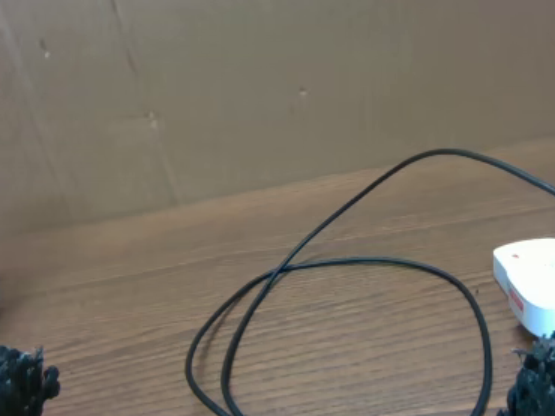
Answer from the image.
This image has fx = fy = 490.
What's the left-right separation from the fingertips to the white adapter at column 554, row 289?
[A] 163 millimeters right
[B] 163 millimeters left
A
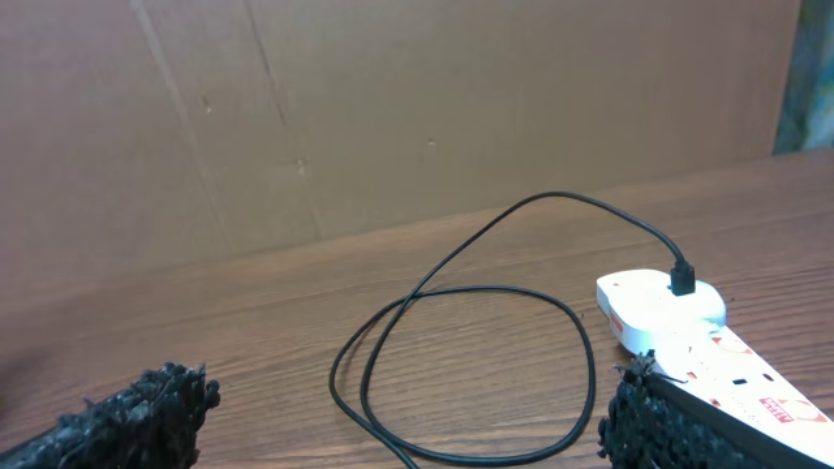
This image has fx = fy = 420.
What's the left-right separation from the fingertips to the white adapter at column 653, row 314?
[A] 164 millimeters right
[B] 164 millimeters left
A
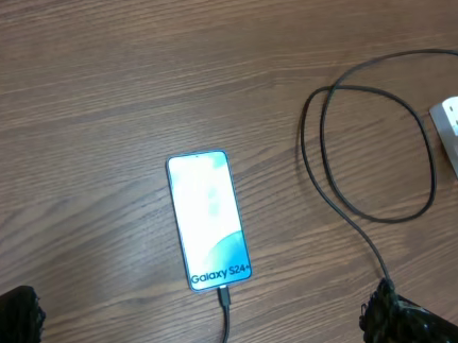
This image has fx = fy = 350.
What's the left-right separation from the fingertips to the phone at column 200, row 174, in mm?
11 millimeters left
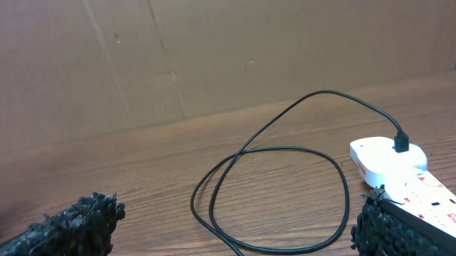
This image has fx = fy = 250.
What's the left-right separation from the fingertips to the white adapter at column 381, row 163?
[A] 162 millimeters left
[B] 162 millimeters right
B
